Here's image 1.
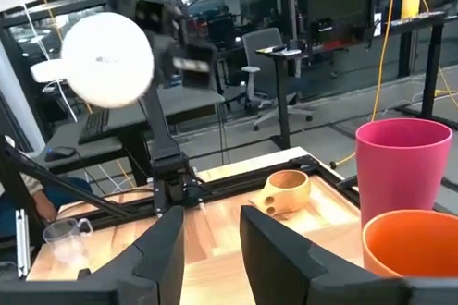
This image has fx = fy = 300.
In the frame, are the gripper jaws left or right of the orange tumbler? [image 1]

left

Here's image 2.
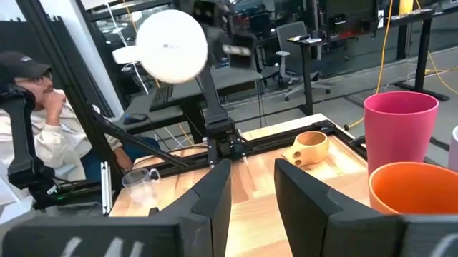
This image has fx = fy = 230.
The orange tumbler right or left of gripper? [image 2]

right

